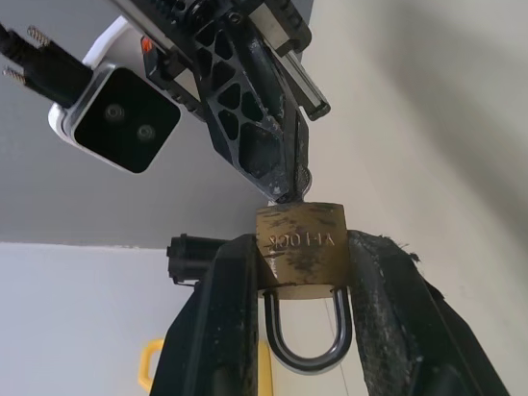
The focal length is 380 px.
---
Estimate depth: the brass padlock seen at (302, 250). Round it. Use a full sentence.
Seen from the camera, the brass padlock seen at (302, 250) lies at a depth of 9 cm.
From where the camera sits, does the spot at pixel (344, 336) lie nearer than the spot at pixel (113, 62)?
yes
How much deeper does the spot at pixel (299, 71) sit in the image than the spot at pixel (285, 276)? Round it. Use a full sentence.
The difference in camera distance, the spot at pixel (299, 71) minus the spot at pixel (285, 276), is 6 cm.
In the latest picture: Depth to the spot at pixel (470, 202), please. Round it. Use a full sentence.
The spot at pixel (470, 202) has a depth from the camera of 19 cm.
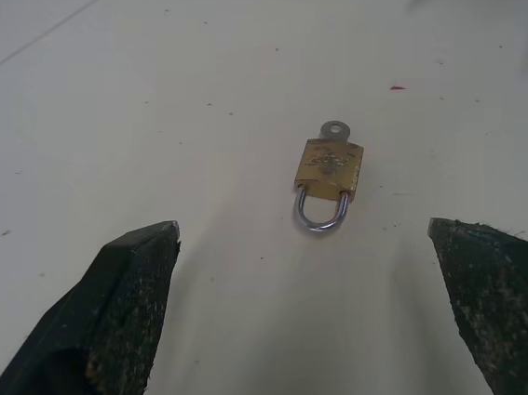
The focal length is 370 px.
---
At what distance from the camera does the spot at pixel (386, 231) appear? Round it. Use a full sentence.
The distance between the lens and the spot at pixel (386, 231) is 13 cm.
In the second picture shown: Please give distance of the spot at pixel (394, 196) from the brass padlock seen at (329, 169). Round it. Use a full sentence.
Between the spot at pixel (394, 196) and the brass padlock seen at (329, 169), the distance is 3 cm.
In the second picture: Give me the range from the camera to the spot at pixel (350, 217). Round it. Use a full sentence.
The distance between the lens and the spot at pixel (350, 217) is 14 cm.
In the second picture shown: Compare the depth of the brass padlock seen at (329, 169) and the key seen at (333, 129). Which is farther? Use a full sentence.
Seen from the camera, of the brass padlock seen at (329, 169) and the key seen at (333, 129) the further one is the key.
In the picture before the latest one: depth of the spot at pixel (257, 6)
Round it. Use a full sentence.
The spot at pixel (257, 6) has a depth from the camera of 13 cm.
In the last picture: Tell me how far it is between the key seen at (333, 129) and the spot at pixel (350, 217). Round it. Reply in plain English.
Straight-line distance, the key seen at (333, 129) to the spot at pixel (350, 217): 5 cm.
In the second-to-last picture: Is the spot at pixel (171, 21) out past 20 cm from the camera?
no
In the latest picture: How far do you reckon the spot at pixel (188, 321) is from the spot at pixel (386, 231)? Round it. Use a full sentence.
In the real scene, the spot at pixel (188, 321) and the spot at pixel (386, 231) are separated by 8 cm, point to point.
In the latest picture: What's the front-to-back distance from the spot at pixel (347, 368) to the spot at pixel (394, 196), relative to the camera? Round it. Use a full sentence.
Measured from the camera, the spot at pixel (394, 196) sits behind the spot at pixel (347, 368) by 3 cm.
